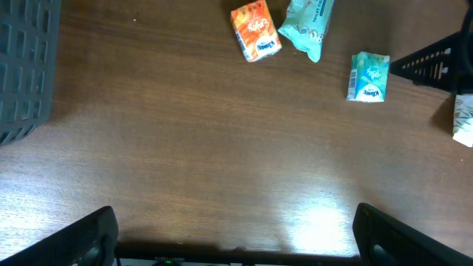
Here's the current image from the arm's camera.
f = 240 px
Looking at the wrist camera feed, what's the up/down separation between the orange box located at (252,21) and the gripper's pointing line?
Up: 6.5 centimeters
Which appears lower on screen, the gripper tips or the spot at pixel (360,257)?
The spot at pixel (360,257)
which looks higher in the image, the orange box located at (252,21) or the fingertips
The orange box located at (252,21)
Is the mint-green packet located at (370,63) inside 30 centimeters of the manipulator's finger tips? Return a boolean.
False
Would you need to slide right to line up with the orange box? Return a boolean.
True
